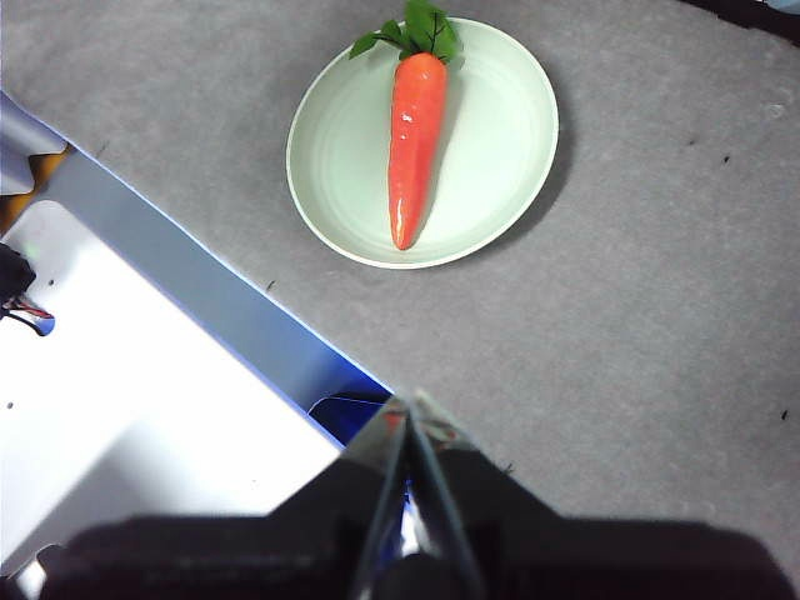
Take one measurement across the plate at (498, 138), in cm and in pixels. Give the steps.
True size ≈ 19.8 cm
Edge pixels: (290, 185), (556, 110)
Size in the image = √((556 - 290)² + (185 - 110)²) = 276 px
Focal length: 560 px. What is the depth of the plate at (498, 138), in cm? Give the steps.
Distance from the camera = focal length · true size / size in the image = 560 · 19.8 / 276 = 40.2 cm
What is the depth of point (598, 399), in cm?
35.3
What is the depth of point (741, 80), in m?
0.38
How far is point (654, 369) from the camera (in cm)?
35.0
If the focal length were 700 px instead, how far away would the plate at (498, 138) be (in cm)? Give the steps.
Distance from the camera = focal length · true size / size in the image = 700 · 19.8 / 276 = 50.2 cm
